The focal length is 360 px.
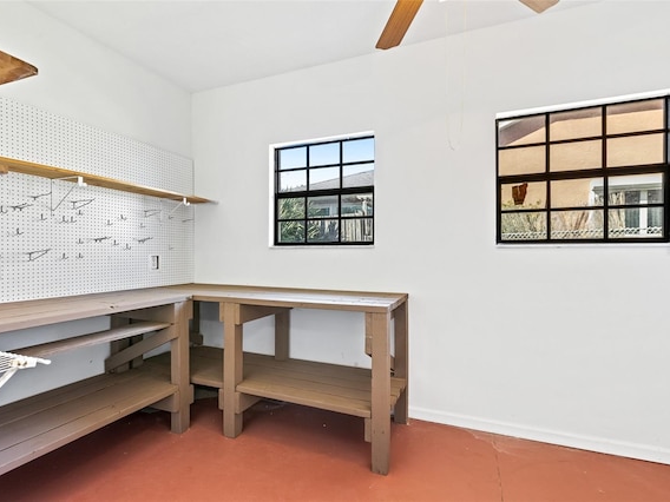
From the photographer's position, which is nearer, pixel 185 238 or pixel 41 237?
pixel 41 237

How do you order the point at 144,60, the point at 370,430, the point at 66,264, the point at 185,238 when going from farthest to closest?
the point at 185,238 → the point at 144,60 → the point at 66,264 → the point at 370,430

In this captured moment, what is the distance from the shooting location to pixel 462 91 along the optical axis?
2448 millimetres

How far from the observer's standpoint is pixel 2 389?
6.63ft

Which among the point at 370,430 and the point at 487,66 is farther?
the point at 487,66

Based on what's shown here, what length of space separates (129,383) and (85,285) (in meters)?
0.74

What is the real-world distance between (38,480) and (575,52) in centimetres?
391

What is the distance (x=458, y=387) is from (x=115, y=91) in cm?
331

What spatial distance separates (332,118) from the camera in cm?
282

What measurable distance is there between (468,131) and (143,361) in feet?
9.98

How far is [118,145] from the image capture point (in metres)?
2.66

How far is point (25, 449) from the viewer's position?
1.61 meters

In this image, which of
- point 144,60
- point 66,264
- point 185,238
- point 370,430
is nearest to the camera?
point 370,430

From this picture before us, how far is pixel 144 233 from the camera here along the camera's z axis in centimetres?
291

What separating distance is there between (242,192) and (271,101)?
0.81 m

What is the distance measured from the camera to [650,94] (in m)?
2.12

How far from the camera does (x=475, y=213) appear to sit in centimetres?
242

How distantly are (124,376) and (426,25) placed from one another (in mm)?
3209

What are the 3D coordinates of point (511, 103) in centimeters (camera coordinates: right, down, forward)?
(116, -98, 236)

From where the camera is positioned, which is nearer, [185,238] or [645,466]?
[645,466]

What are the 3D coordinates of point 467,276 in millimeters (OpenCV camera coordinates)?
(911, 174, 2451)

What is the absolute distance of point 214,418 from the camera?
2.57 m

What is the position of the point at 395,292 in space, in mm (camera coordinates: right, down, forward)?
(448, 309, 2632)
